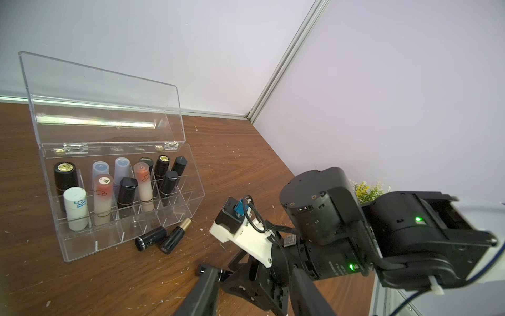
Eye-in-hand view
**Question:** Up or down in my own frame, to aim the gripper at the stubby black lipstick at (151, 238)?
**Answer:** Shift down.

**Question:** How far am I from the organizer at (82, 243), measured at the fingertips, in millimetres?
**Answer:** It's 272 millimetres.

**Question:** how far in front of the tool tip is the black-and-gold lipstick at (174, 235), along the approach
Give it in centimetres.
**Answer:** 15 centimetres along the approach axis.

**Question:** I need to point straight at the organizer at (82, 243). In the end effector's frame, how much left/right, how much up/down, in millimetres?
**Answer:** Go 229 millimetres left and 99 millimetres down.

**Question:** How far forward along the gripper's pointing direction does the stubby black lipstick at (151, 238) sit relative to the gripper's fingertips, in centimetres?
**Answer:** Around 14 centimetres forward.

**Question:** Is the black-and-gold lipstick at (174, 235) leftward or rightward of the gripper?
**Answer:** From what I can see, left.

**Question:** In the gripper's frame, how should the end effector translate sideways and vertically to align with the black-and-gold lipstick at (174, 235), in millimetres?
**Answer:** Go 128 millimetres left and 132 millimetres down.

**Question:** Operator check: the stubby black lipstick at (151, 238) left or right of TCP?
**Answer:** Confirmed: left.

